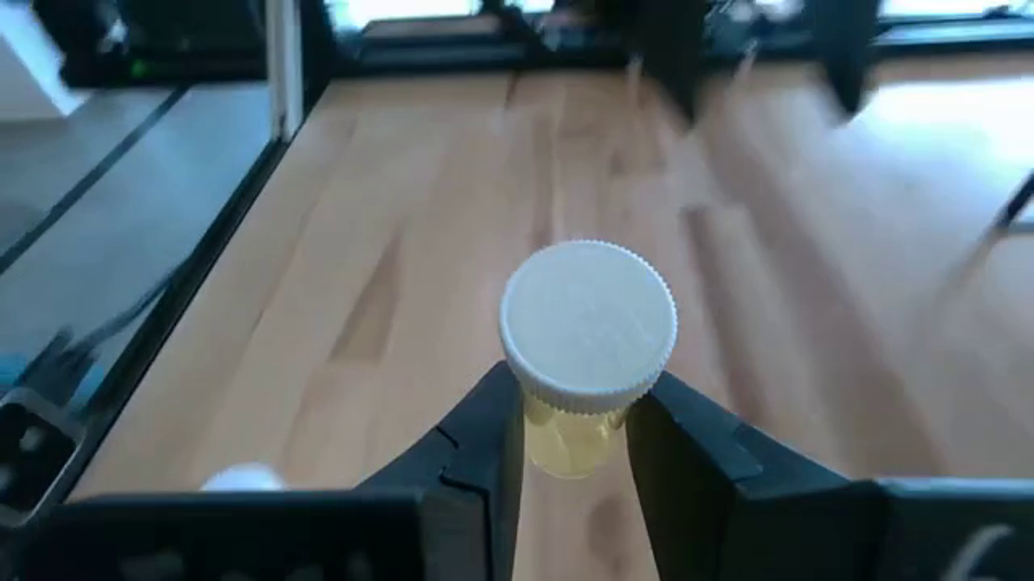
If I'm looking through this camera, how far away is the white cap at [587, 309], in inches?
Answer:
2.9 inches
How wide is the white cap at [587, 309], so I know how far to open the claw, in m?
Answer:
0.024 meters
